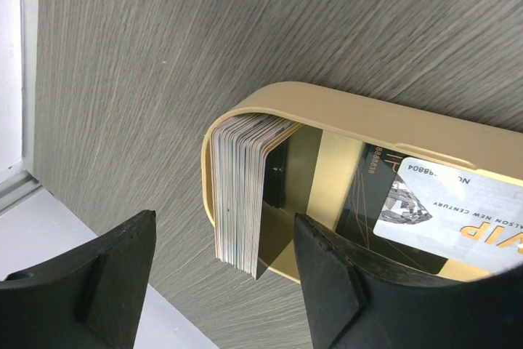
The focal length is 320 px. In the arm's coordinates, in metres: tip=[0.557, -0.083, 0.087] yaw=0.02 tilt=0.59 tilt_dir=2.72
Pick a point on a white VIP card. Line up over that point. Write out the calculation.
White VIP card: pixel (456, 214)
Going straight down, the gripper lands at: (226, 210)
Error right in the picture ≈ 0.095 m
Error up in the picture ≈ 0.000 m
Picture right, in the arm's axes = (cos(yaw), sin(yaw)) = (cos(0.02), sin(0.02)) = (1.000, 0.020)
Picture up, in the arm's axes = (-sin(yaw), cos(yaw)) = (-0.020, 1.000)
Move = error right * picture right + error up * picture up = 0.095 * (1.000, 0.020) + 0.000 * (-0.020, 1.000) = (0.095, 0.002) m
New position = tip + move = (0.557, -0.083) + (0.095, 0.002) = (0.652, -0.081) m
Distance to move = sqrt(0.095^2 + 0.002^2) = 0.095 m
Lined up before moving (within 0.02 m)? 0.095 >= 0.02, so no
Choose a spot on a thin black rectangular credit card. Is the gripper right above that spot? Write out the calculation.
Thin black rectangular credit card: pixel (379, 161)
Going straight down, the gripper lands at: (226, 210)
Error right in the picture ≈ 0.055 m
Error up in the picture ≈ 0.017 m
Picture right, in the arm's axes = (cos(yaw), sin(yaw)) = (cos(0.02), sin(0.02)) = (1.000, 0.020)
Picture up, in the arm's axes = (-sin(yaw), cos(yaw)) = (-0.020, 1.000)
Move = error right * picture right + error up * picture up = 0.055 * (1.000, 0.020) + 0.017 * (-0.020, 1.000) = (0.055, 0.018) m
New position = tip + move = (0.557, -0.083) + (0.055, 0.018) = (0.612, -0.065) m
Distance to move = sqrt(0.055^2 + 0.018^2) = 0.058 m
Lined up (within 0.02 m)? 0.058 >= 0.02, so no
